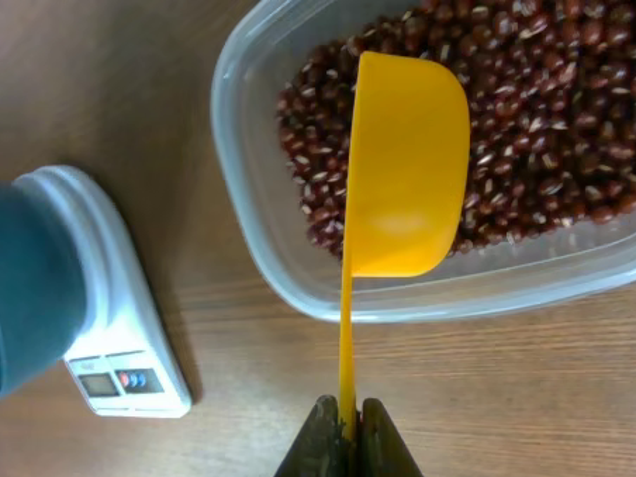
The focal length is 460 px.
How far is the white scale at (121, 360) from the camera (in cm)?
37.7
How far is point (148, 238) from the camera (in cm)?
35.0
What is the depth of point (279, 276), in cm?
18.0
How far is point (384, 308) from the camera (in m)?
0.16
